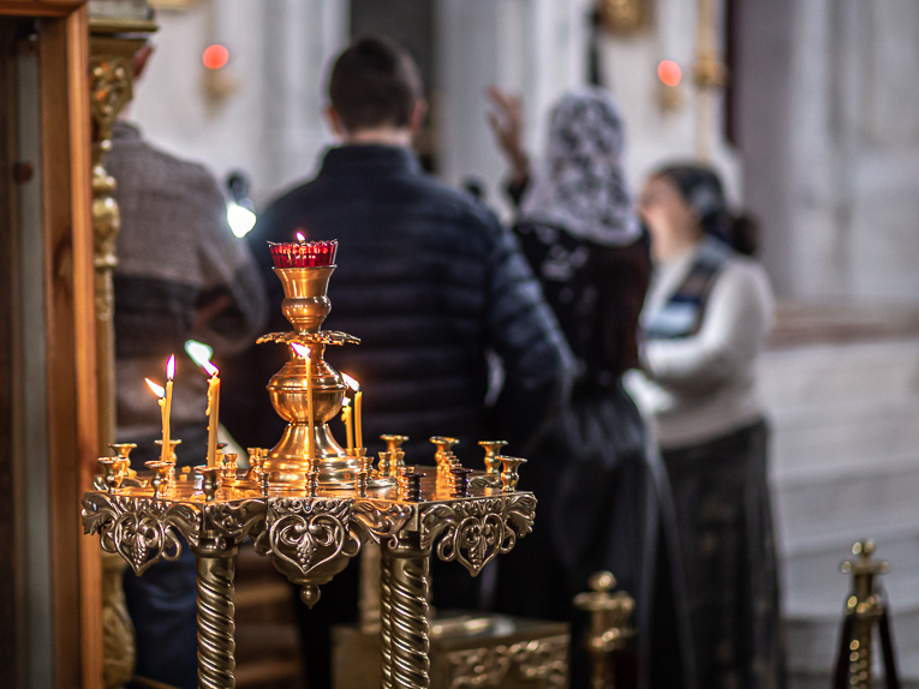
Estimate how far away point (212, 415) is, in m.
3.65
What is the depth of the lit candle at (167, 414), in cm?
361.8
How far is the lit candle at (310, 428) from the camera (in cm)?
362.3
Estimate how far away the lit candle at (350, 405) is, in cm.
372.8
